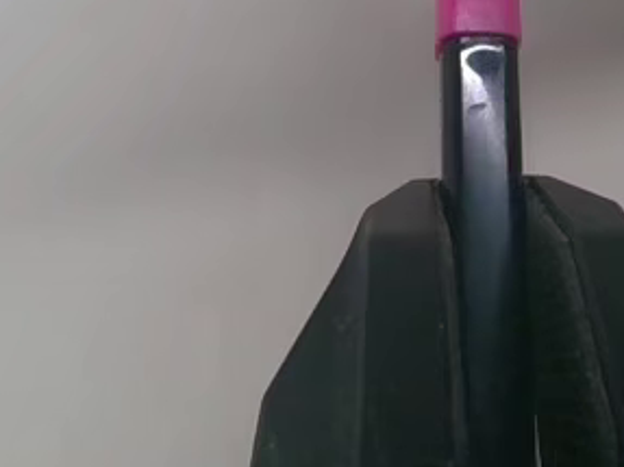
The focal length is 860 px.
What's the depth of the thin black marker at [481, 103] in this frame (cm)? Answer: Approx. 9.4 cm
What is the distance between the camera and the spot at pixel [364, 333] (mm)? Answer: Approx. 68 mm
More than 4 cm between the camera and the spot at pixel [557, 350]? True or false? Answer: True
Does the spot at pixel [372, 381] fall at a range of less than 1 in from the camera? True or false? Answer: False
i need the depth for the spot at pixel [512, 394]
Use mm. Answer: Approx. 81 mm
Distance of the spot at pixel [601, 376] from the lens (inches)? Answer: Approx. 2.5 in
